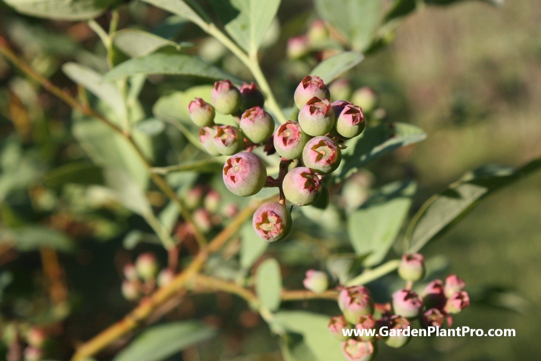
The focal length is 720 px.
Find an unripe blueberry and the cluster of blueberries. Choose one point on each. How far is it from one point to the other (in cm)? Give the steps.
Unripe blueberry: pixel (244, 174), depth ≈ 15.4 cm
Cluster of blueberries: pixel (282, 140), depth ≈ 16.0 cm
Gap in the image plane ≈ 1.1 cm
Depth gap = 16.0 − 15.4 = 0.6 cm
Distance = √(gap in the image plane² + depth gap²) = √(1.1² + 0.6²) = 1.3 cm
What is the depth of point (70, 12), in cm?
19.9
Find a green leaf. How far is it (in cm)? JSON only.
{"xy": [166, 66], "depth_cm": 17.6}
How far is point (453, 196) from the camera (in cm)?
19.9
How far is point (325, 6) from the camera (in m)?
0.23
